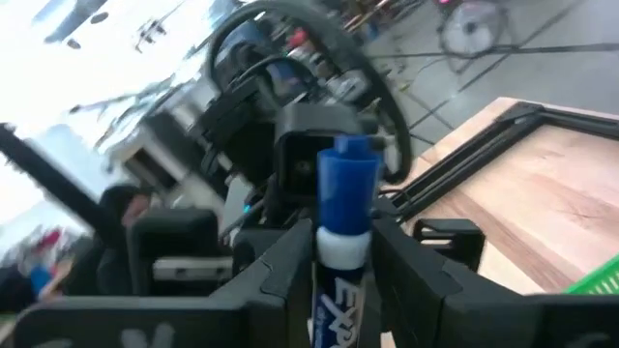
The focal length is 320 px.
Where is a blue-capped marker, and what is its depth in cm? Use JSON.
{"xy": [349, 162], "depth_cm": 8.4}
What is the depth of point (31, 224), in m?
3.740
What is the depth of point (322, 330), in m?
0.102
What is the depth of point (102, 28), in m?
3.384
